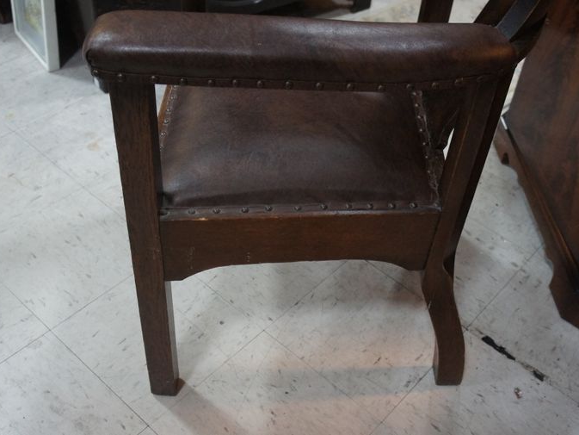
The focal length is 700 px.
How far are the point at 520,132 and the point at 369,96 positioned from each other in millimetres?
734

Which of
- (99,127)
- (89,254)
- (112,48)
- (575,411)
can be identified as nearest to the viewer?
(112,48)

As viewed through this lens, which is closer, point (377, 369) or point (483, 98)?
point (483, 98)

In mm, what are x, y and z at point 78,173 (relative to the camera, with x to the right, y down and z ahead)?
(-523, -109, 1745)

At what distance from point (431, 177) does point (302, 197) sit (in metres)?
0.21

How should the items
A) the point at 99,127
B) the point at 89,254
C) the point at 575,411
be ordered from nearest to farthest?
1. the point at 575,411
2. the point at 89,254
3. the point at 99,127

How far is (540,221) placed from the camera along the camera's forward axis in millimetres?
1631

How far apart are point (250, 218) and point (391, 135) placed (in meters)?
0.27

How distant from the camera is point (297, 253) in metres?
1.08

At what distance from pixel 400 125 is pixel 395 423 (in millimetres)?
542

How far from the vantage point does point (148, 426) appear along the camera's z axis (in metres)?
1.24

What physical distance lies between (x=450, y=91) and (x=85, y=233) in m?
0.91

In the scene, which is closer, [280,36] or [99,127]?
[280,36]

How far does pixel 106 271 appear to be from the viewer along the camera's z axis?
4.95ft

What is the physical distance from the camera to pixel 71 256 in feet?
5.05

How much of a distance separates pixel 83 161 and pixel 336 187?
3.16ft

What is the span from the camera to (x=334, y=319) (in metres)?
1.45

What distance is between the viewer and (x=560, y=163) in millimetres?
1563

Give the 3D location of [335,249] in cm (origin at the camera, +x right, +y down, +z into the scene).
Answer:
(7, 5, 108)

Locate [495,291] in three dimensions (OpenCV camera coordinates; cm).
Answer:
(46, 16, 153)

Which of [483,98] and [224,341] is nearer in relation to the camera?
[483,98]

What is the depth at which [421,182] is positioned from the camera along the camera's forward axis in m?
1.05

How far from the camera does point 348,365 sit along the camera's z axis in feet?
4.46
